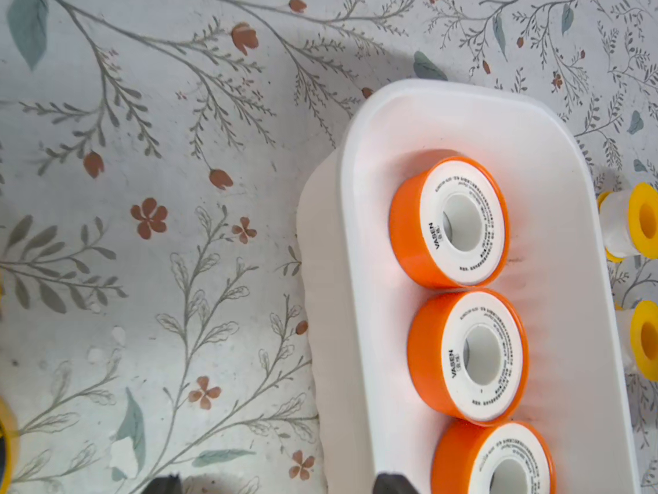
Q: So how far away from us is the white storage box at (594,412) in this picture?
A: 22.8 centimetres
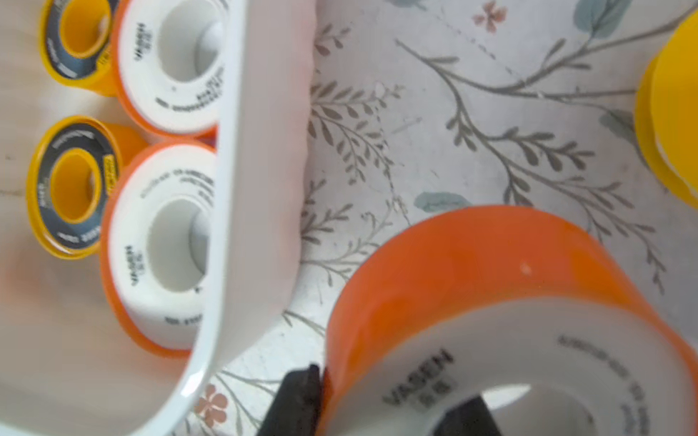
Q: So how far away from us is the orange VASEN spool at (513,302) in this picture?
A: 7.1 centimetres
